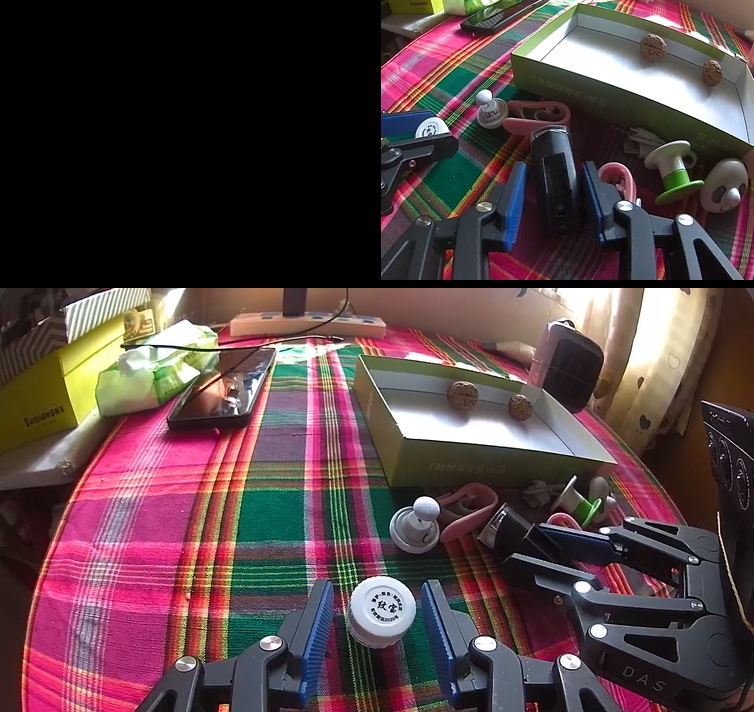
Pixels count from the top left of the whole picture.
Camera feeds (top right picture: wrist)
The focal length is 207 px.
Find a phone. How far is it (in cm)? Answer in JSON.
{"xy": [503, 13], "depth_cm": 28.3}
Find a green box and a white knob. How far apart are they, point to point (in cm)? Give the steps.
Green box: at (587, 89), depth ≈ 14.2 cm
White knob: at (490, 114), depth ≈ 14.6 cm
Offset across the image ≈ 7.1 cm
Depth offset = 14.6 - 14.2 = 0.4 cm
Distance = sqrt(offset across the image^2 + depth offset^2) = sqrt(7.1^2 + 0.4^2) = 7.1 cm
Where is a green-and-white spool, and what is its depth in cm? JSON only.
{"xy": [673, 169], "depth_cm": 10.5}
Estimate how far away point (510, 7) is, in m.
0.30
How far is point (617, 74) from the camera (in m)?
0.19
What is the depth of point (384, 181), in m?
0.07
